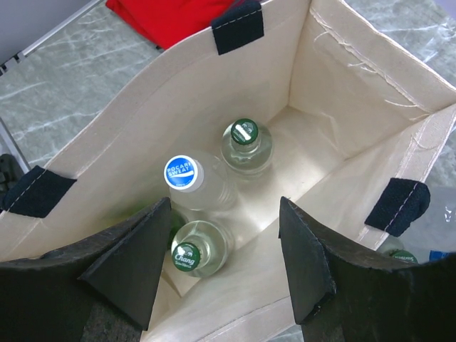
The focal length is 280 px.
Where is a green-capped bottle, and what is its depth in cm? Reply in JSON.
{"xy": [201, 246], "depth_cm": 27.5}
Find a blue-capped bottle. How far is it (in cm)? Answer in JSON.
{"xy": [198, 182], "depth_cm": 23.8}
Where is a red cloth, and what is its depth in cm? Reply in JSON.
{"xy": [165, 21], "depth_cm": 44.5}
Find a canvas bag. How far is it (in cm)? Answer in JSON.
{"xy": [358, 115], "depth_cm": 28.5}
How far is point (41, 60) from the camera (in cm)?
50.5
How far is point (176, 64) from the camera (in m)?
0.21
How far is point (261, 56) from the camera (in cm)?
24.5
